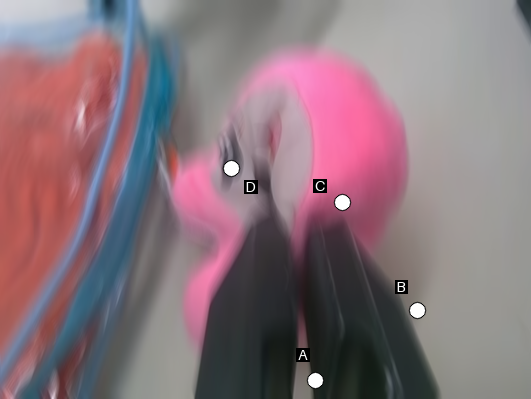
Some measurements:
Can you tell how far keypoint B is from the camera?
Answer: 149 millimeters
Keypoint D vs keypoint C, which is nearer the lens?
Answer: keypoint C
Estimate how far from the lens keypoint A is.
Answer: 71 millimeters
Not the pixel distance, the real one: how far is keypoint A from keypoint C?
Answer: 37 millimeters
